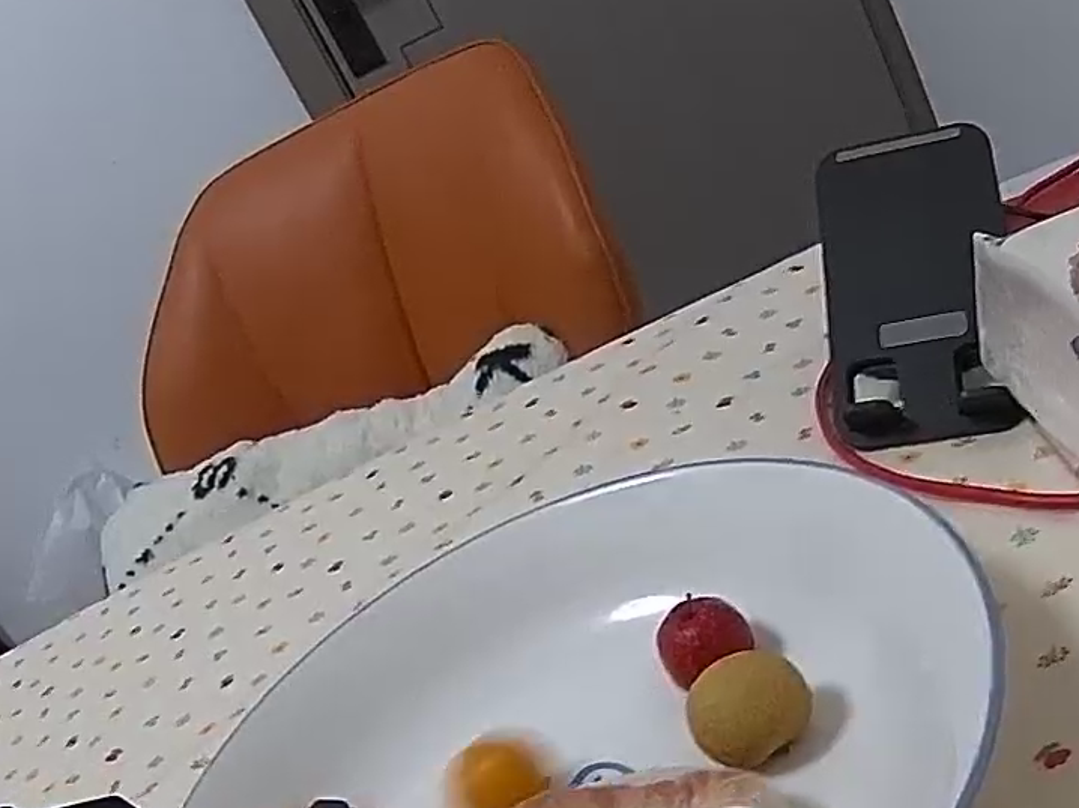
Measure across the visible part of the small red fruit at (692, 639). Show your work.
Actual size ≈ 2.2 cm
Edges: (659, 660), (737, 611)
Apparent size = √((737 − 659)² + (660 − 611)²) = 92 px
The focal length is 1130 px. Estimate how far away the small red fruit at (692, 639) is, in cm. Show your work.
Depth = focal length × actual size / apparent size = 1130 × 2.2 / 92 = 27.0 cm
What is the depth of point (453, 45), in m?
1.548
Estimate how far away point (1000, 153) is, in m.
1.406
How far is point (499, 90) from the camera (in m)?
0.721
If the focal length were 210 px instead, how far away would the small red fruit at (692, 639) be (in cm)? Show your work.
Depth = focal length × actual size / apparent size = 210 × 2.2 / 92 = 5.0 cm
